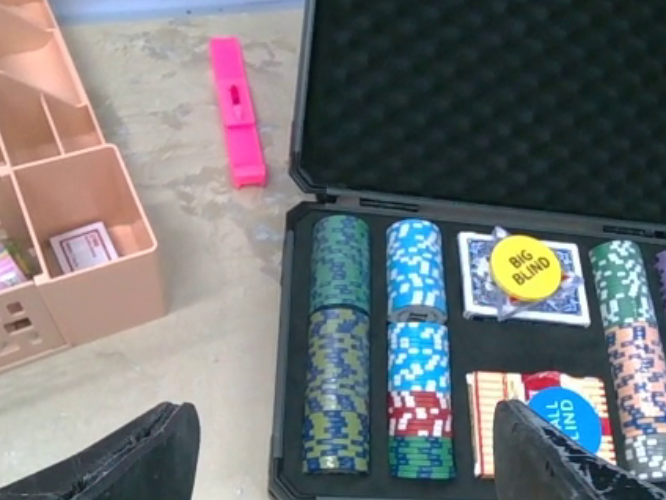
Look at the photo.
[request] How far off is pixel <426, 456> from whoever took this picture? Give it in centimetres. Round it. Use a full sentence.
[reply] In this image, the depth of pixel <426, 456> is roughly 38 centimetres.
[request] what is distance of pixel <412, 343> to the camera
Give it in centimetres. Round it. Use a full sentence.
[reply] The camera is separated from pixel <412, 343> by 42 centimetres.
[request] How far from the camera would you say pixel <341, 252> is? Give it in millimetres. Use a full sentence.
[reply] Looking through the camera, pixel <341, 252> is about 446 millimetres away.
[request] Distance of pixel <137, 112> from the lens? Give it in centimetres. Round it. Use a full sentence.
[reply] Pixel <137, 112> sits 57 centimetres from the camera.
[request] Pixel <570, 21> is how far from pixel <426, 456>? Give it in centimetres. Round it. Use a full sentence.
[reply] Pixel <570, 21> lies at a distance from pixel <426, 456> of about 33 centimetres.
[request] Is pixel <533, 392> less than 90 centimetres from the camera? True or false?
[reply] true
